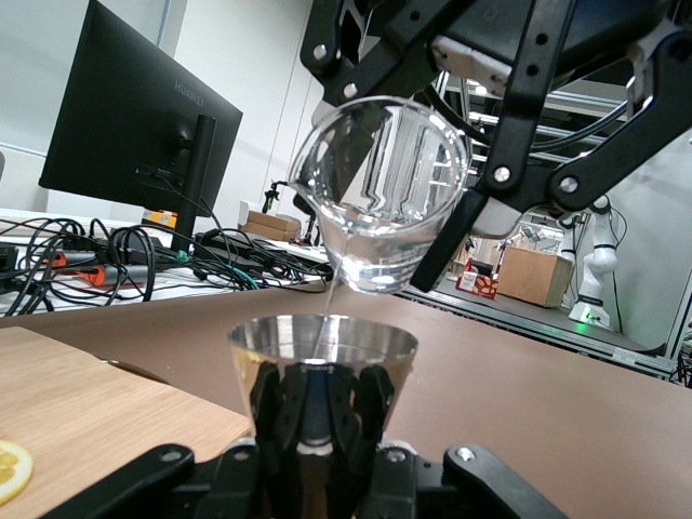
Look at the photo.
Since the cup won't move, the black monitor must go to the right in the image to meet it.
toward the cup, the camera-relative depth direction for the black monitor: closer
